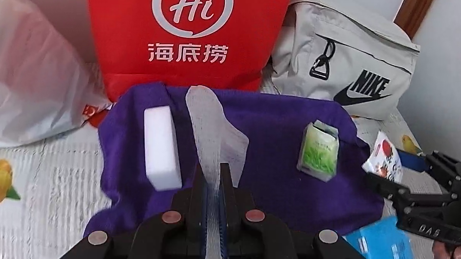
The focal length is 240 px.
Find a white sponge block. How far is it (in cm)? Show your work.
Position in the image: (159, 131)
Edge pixels: (154, 107), (165, 190)
Span in pixels = √((165 - 154)² + (190 - 107)²) = 84 px
Actual span ≈ 9.1 cm
Distance from the camera = focal length · actual span / span in pixels = 240 · 9.1 / 84 = 26.0 cm
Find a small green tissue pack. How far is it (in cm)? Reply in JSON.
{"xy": [317, 161], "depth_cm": 28.4}
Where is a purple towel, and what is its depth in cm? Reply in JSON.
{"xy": [272, 121], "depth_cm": 34.5}
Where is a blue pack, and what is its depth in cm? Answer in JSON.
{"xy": [383, 244], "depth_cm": 18.2}
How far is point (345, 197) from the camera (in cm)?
27.9
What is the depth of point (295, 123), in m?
0.346
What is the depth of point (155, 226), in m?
0.069
